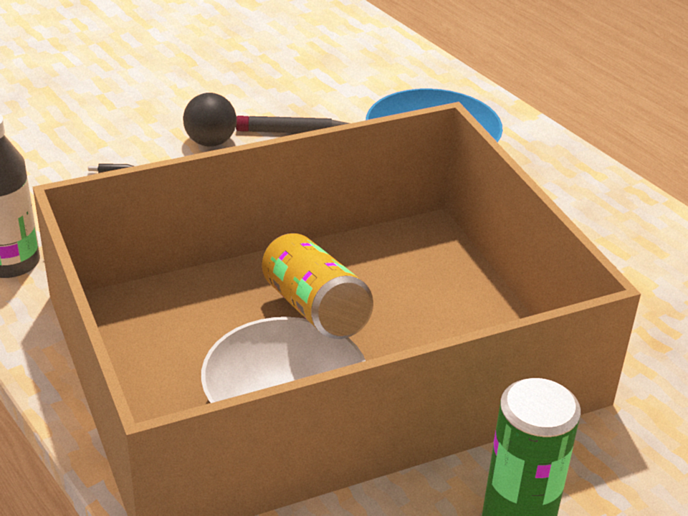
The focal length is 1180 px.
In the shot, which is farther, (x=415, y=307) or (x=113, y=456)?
(x=415, y=307)

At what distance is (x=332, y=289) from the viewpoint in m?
0.923

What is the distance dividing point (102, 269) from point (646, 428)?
19.19 inches

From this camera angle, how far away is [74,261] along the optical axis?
103.1cm

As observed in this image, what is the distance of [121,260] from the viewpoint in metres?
1.051

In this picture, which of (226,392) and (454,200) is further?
(454,200)

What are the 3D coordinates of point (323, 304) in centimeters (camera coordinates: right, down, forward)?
(-1.6, 3.7, 92.4)

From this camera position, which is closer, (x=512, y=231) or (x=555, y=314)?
(x=555, y=314)

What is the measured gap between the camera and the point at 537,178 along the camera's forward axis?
4.025 ft

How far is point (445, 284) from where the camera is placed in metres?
1.081

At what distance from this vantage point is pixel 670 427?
0.952 m

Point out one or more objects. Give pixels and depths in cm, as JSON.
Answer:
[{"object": "marker", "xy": [284, 124], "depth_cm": 126.7}]

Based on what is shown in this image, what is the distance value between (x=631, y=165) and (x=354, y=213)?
186.4cm

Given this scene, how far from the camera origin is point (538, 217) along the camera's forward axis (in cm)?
100.1

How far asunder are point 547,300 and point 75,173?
50.4cm

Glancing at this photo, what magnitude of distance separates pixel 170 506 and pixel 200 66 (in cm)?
69.2

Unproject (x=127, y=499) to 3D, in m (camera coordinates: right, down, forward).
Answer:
(-0.154, 0.173, 0.839)

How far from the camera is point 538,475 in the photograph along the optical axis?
78.7 centimetres
